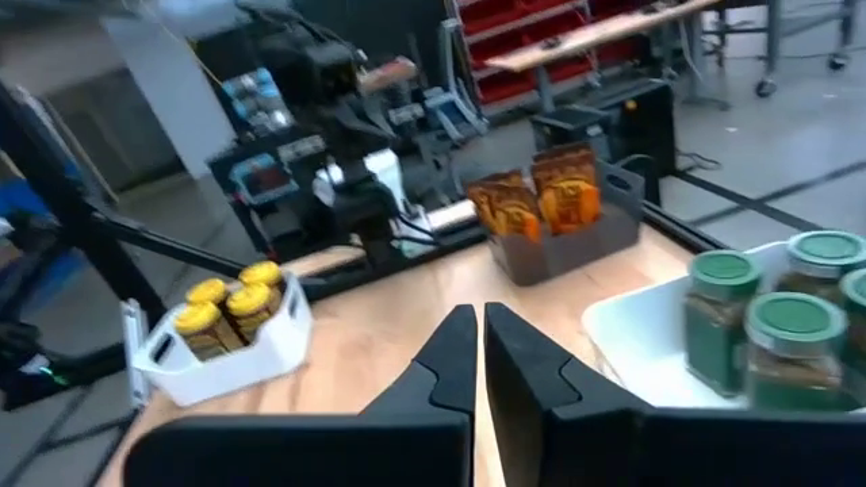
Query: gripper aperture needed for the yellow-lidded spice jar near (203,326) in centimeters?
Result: 5.1 centimetres
